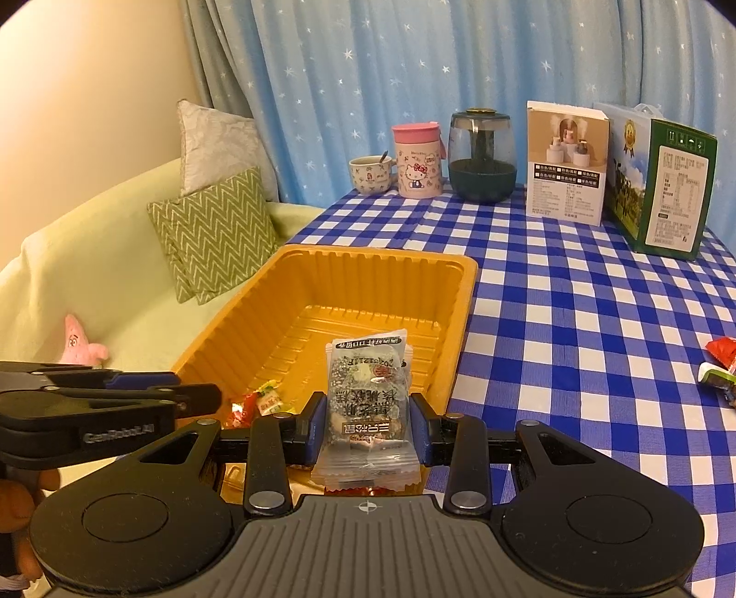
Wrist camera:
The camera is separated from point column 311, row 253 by 14.1 in.
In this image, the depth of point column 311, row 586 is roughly 1.5 in.
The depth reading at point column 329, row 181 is 46.5 in.
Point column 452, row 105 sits 28.4 in from the camera.
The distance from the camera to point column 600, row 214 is 17.4 in.
